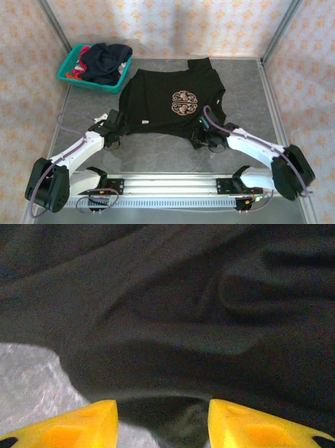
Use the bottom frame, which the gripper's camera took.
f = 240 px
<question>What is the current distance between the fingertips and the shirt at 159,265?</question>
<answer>About 2.4 inches</answer>
